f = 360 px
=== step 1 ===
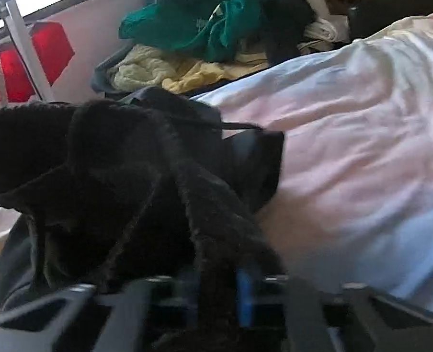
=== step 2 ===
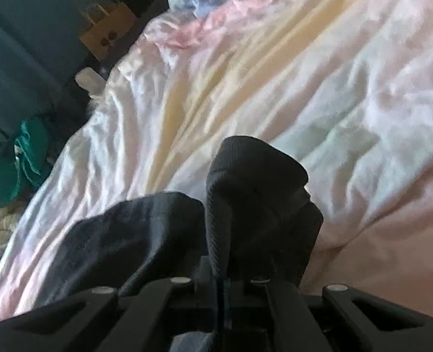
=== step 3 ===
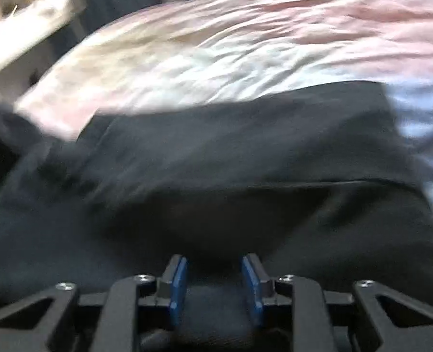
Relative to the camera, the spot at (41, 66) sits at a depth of 2.00 meters.
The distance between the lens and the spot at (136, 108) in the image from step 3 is 0.44 meters.
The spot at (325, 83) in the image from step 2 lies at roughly 0.33 meters from the camera.
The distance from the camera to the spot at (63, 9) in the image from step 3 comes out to 1.64 meters.
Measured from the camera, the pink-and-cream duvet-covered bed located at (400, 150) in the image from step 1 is 0.39 meters away.
